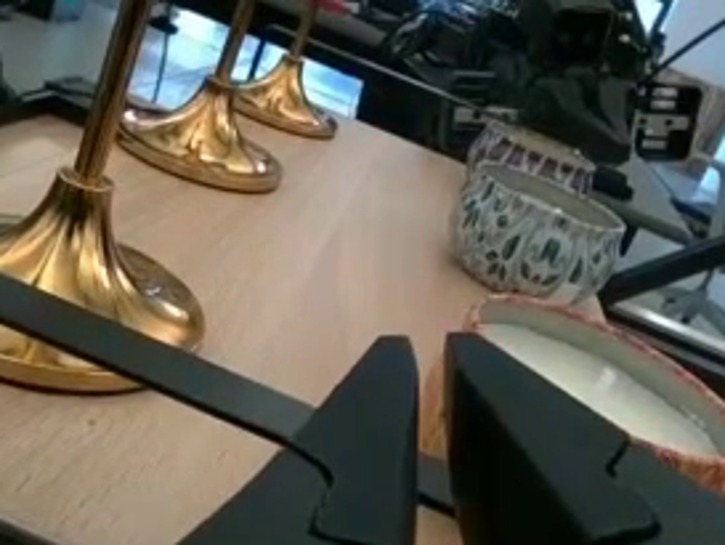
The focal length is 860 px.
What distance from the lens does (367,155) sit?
424mm

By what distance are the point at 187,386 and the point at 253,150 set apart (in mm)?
220

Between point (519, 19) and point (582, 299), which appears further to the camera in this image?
point (519, 19)

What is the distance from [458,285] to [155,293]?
133 mm

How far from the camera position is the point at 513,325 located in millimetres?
195

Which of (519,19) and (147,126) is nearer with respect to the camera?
(147,126)

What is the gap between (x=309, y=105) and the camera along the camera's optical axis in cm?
43.4

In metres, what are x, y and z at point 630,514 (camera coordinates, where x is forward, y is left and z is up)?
(0.064, -0.019, -0.017)

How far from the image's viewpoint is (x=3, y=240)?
176 mm

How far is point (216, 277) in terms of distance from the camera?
0.222 meters

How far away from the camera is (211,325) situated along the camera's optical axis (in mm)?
196

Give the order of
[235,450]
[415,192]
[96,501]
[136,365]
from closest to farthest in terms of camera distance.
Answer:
[136,365]
[96,501]
[235,450]
[415,192]

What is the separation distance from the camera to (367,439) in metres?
0.077

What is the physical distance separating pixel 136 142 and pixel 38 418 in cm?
15.8

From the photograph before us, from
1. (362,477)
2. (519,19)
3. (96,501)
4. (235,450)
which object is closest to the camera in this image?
(362,477)

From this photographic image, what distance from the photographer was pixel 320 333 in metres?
0.215

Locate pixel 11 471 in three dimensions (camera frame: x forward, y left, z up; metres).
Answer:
(0.140, 0.057, -0.032)

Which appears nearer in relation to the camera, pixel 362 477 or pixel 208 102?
pixel 362 477

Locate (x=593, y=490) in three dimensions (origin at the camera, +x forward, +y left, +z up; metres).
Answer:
(0.067, -0.018, -0.017)

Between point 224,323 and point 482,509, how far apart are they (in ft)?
0.393

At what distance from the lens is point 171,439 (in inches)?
6.38

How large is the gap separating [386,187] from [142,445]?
239 millimetres
